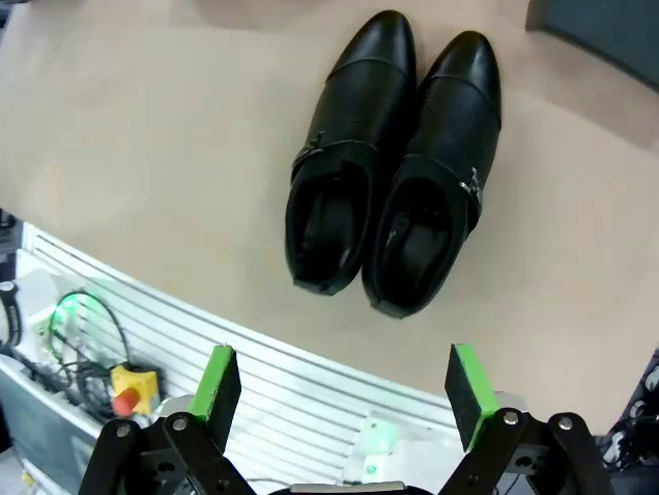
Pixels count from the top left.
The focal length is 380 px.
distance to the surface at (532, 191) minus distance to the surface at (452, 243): 58 millimetres
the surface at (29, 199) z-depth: 465 millimetres
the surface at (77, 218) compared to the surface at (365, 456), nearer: The surface at (77, 218)
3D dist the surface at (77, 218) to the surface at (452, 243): 480 millimetres
